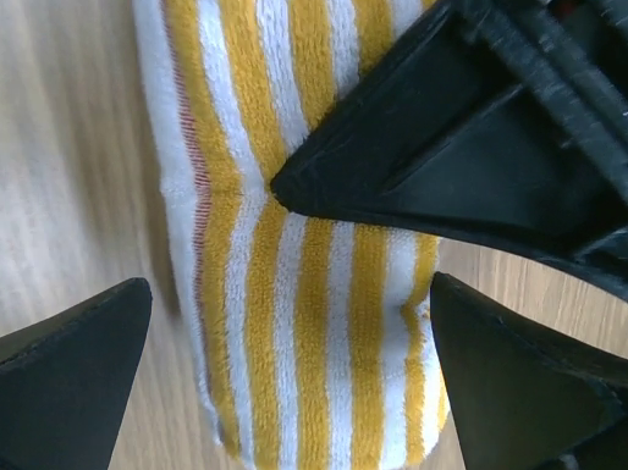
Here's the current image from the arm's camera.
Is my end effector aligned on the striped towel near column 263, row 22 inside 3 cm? No
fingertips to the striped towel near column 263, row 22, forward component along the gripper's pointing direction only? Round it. 4 cm
